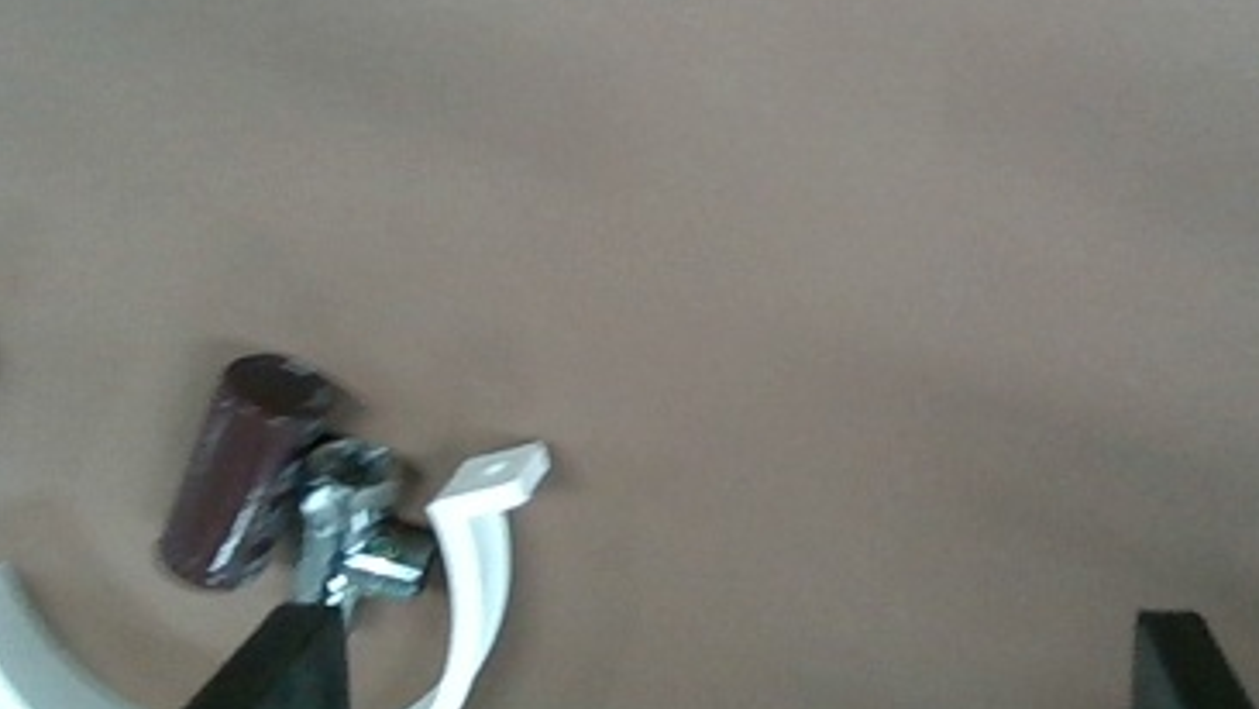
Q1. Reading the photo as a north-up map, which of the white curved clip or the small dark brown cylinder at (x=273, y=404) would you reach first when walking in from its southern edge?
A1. the white curved clip

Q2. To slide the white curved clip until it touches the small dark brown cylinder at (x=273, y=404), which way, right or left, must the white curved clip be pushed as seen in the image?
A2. right

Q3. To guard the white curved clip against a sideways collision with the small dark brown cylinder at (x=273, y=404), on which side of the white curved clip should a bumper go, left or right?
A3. right

